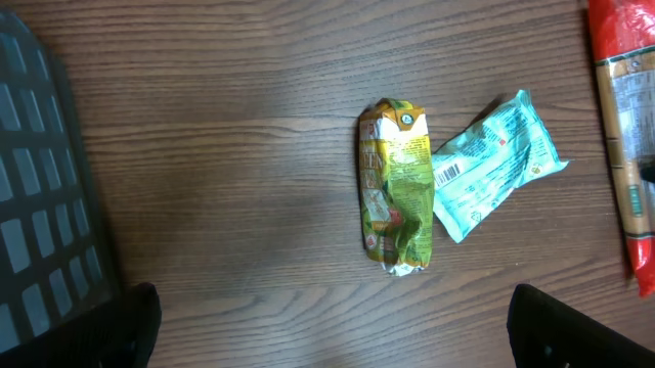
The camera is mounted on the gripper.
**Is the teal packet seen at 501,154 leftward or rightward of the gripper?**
The teal packet seen at 501,154 lies to the gripper's right.

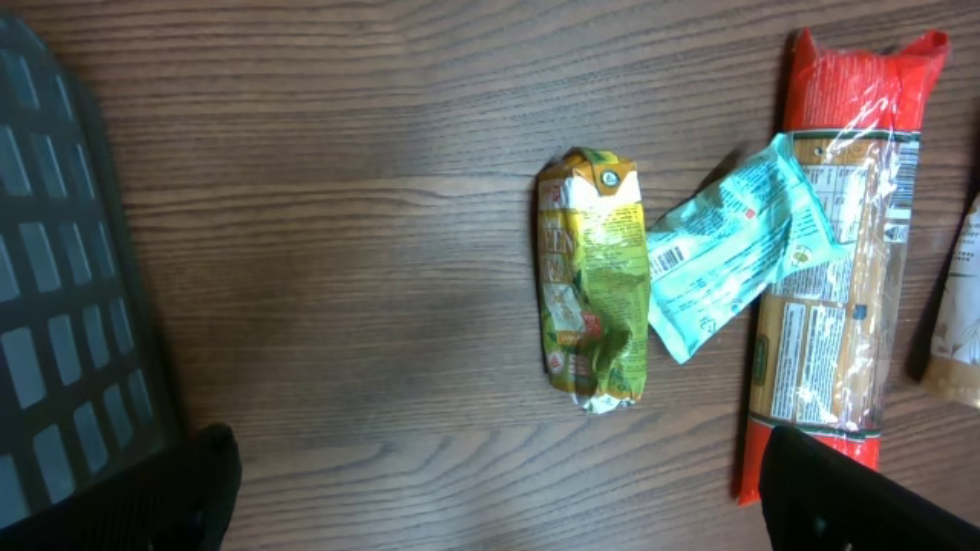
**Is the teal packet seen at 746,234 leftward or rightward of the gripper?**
The teal packet seen at 746,234 lies to the gripper's right.

